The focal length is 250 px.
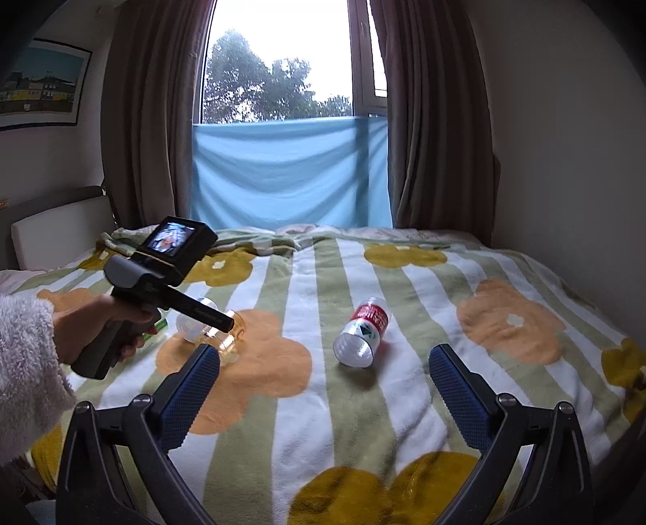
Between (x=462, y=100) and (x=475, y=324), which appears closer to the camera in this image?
(x=475, y=324)

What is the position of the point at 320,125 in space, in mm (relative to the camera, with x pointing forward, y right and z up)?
(1116, -14, 691)

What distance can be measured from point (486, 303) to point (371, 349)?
0.962ft

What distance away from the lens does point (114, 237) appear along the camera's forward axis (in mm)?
686

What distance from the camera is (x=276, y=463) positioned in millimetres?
182

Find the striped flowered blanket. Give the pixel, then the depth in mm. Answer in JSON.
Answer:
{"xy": [403, 282], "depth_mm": 520}

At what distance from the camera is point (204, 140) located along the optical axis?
102.8 centimetres

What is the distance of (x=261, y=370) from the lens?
1.033 ft

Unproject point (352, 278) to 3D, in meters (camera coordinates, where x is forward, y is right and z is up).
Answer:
(0.553, 0.066, -0.035)

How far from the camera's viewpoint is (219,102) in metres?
1.08

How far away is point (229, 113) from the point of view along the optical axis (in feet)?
3.64

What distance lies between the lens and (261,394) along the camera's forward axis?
0.27 metres

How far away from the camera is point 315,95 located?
116.3cm

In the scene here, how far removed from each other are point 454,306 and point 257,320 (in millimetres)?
374

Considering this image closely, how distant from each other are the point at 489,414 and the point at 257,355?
1.107ft

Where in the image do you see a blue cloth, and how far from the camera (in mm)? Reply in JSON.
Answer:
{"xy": [291, 173], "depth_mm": 1159}

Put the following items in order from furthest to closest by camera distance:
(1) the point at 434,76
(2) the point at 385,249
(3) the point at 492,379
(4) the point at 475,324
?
(1) the point at 434,76, (2) the point at 385,249, (4) the point at 475,324, (3) the point at 492,379

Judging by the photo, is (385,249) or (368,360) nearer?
(368,360)

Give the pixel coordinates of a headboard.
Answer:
(60, 234)

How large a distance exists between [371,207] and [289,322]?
99.9cm
